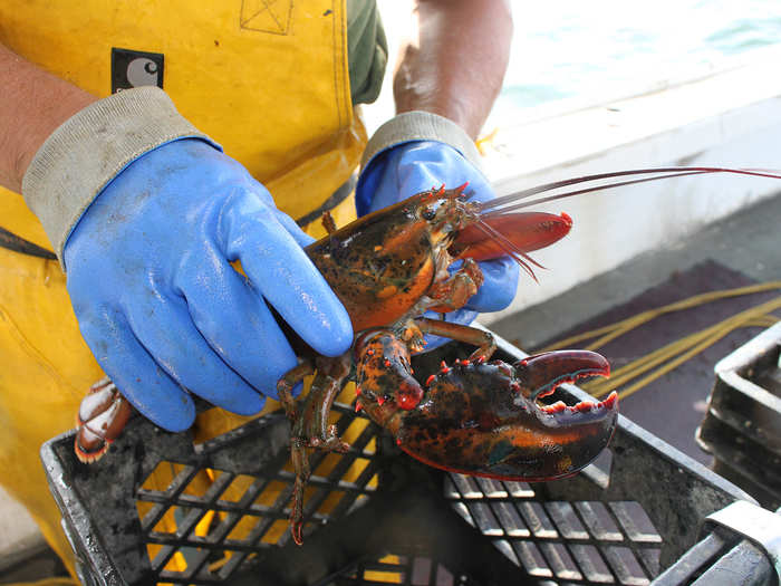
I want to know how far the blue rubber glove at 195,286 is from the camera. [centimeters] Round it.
48 centimeters.
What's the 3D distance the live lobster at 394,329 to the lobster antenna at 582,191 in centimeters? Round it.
15 centimeters.
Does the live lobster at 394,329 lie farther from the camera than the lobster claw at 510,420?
Yep.
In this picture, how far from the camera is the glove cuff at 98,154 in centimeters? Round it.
50 centimeters.
